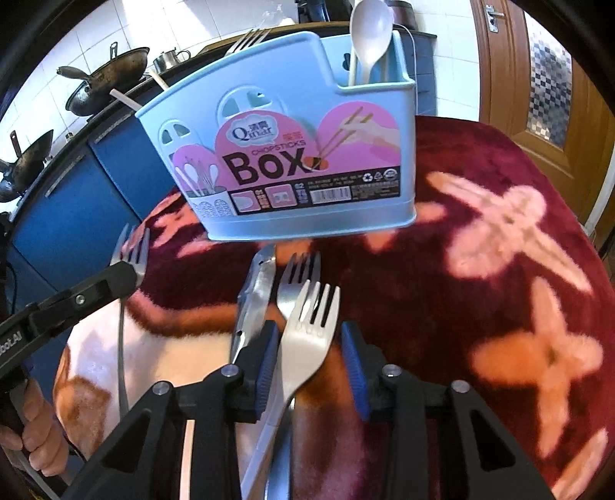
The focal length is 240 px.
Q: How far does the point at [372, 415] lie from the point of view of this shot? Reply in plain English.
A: Measured from the camera, the point at [372, 415] is 2.6in away.
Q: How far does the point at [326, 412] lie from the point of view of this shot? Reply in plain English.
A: Measured from the camera, the point at [326, 412] is 3.7in away.
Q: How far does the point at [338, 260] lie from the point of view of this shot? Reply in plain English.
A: Measured from the camera, the point at [338, 260] is 5.9in away.
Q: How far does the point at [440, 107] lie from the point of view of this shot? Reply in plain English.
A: Measured from the camera, the point at [440, 107] is 40.7in away.
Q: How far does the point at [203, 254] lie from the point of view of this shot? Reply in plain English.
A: Measured from the camera, the point at [203, 254] is 7.6in away.
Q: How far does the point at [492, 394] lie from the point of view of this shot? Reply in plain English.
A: Measured from the camera, the point at [492, 394] is 2.9in away.
